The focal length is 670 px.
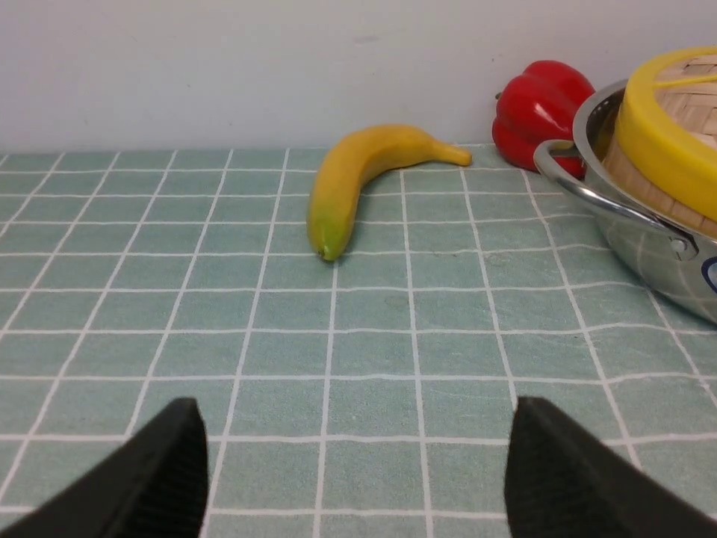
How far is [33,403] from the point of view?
31.6 cm

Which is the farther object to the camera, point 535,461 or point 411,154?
point 411,154

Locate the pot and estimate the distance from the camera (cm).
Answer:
(685, 284), 34.6 cm

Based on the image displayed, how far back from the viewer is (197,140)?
53.3 cm

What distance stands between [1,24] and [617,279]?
0.441 m

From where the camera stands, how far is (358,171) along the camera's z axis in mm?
445

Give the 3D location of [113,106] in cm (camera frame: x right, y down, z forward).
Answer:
(-18.5, -12.3, 51.0)

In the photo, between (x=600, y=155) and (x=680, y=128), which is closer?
(x=680, y=128)

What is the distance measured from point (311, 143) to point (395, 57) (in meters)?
0.094

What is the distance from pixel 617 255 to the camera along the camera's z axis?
417mm

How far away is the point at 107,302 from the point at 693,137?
0.322m

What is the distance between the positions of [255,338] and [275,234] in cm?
10.1

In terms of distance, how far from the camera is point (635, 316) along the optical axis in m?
0.373

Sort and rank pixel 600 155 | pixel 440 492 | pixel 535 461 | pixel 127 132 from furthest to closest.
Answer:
1. pixel 127 132
2. pixel 600 155
3. pixel 440 492
4. pixel 535 461

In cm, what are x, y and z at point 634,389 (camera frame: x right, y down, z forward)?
(13.3, 5.8, 32.8)

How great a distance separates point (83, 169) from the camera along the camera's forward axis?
0.506m

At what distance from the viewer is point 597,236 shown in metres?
0.435

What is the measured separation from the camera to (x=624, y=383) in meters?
0.332
